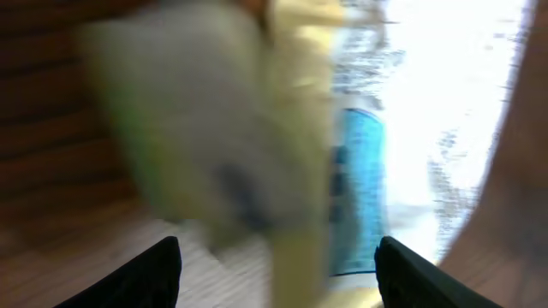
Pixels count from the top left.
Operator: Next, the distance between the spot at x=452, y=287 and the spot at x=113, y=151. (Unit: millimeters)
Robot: 121
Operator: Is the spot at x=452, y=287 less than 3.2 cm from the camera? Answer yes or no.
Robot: No.
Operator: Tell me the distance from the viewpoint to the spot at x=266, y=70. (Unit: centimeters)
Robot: 12.3
